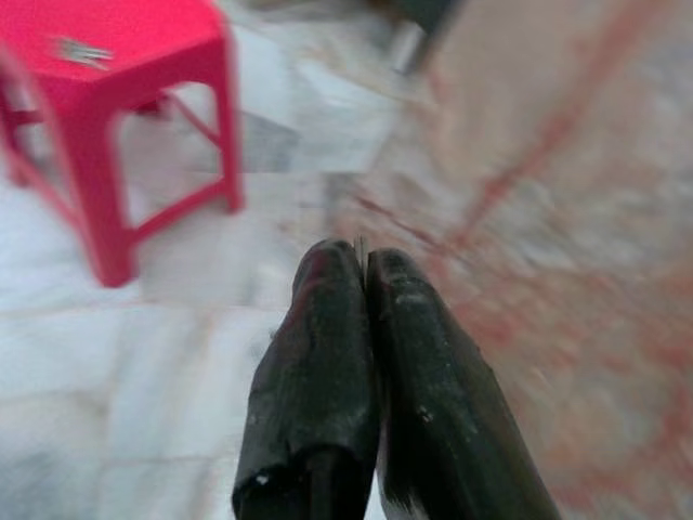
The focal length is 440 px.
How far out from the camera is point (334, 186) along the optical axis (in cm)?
102.4

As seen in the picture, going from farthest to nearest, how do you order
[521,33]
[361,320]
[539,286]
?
[539,286]
[521,33]
[361,320]

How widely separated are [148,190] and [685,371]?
2.997ft

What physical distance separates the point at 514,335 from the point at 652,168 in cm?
25.0

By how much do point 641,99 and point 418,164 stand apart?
247 millimetres

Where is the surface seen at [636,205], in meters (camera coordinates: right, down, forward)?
(0.241, -0.043, 0.363)

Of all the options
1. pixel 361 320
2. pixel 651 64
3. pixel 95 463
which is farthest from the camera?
pixel 95 463

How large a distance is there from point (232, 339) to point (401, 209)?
0.417 metres

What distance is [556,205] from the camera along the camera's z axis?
0.417 m

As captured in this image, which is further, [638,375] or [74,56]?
[74,56]

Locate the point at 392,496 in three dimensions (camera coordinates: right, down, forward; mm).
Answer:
(7, 35, 63)

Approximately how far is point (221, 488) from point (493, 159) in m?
0.636

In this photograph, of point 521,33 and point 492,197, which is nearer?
point 521,33

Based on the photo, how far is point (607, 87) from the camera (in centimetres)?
34.3

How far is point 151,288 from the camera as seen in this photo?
82.3 centimetres

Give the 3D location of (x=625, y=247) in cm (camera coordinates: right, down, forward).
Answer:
(24.6, -0.8, 38.4)

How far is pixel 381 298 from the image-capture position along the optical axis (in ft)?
0.237

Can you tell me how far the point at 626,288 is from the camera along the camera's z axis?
0.399 m

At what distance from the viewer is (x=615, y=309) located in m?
0.415

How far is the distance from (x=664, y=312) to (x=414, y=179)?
0.296m

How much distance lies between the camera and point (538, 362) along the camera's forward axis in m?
0.514

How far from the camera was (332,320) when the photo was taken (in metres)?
0.064

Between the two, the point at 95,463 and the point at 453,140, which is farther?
the point at 95,463
